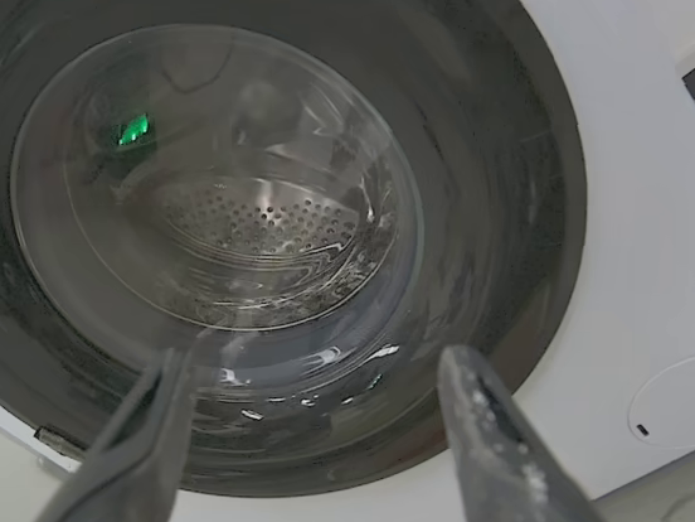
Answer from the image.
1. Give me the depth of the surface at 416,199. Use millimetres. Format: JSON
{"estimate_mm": 443}
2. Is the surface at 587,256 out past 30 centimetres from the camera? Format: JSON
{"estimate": true}
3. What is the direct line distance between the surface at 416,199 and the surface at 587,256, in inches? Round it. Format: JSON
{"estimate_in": 6}
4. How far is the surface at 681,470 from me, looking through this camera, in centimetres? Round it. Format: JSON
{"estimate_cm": 63}
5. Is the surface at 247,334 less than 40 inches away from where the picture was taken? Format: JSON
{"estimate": true}
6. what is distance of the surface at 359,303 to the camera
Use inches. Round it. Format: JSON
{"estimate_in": 20}
